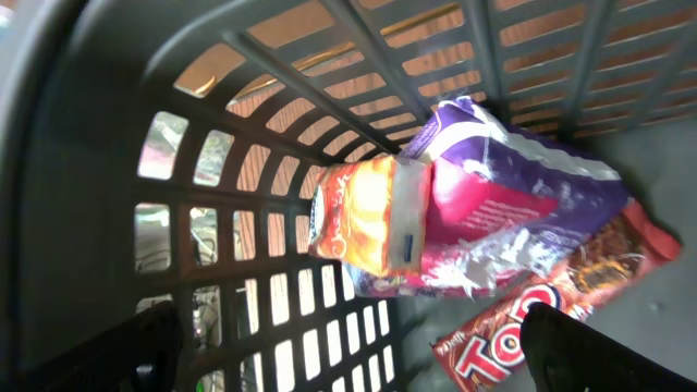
Input: What's the depth to pixel <535, 277>?
Output: Close to 23.8 centimetres.
Input: What's the distance to pixel <486, 186> from the camera position?
Output: 15.8 centimetres from the camera.
Input: What's the z-distance of pixel <667, 188> from the camera?
Output: Close to 22.1 centimetres.
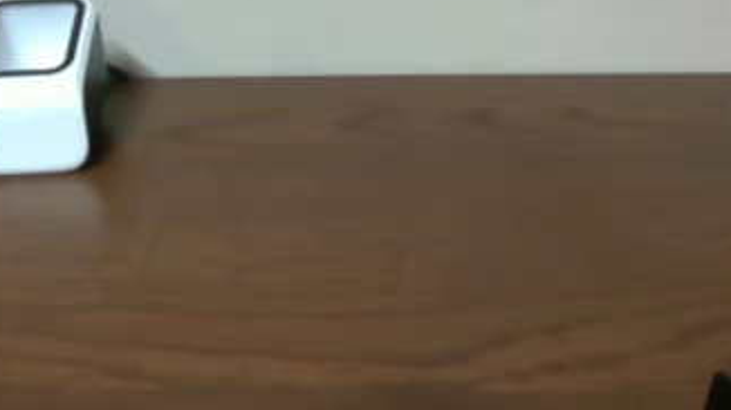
Input: What's the depth to pixel <694, 61>?
Output: Close to 61.1 centimetres.
Input: What's the distance to pixel <590, 348> from the camera position?
Output: 34.2 centimetres from the camera.
Input: What's the z-distance of pixel <176, 126> from the camera?
Output: Close to 52.7 centimetres.
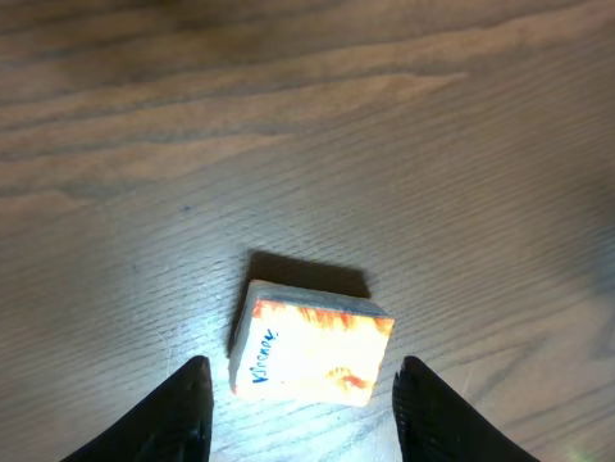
Input: What's the depth to pixel <42, 368>?
Output: Close to 19.9 centimetres.
Input: What's the distance to pixel <0, 320> from the camera position?
Output: 18.8 centimetres from the camera.
Input: What's the z-distance of pixel <387, 322> from the camera?
Output: Close to 21.2 centimetres.
